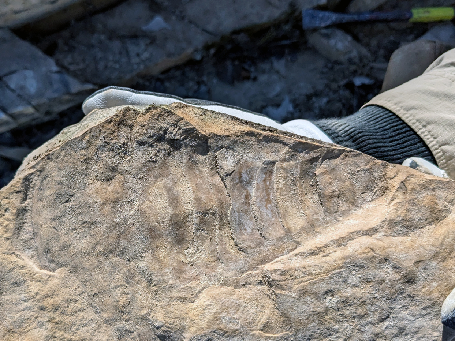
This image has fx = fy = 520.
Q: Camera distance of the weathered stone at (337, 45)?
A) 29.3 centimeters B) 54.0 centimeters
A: B
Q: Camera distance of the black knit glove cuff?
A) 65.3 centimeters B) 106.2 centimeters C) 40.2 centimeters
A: C
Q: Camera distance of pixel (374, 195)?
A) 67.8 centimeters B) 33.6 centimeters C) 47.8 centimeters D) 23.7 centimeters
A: B
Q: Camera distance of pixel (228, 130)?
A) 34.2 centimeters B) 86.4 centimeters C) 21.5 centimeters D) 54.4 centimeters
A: A
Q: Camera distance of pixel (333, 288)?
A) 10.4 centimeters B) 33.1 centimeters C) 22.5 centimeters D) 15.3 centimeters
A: B
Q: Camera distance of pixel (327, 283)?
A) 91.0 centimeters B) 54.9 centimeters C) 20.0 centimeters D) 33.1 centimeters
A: D
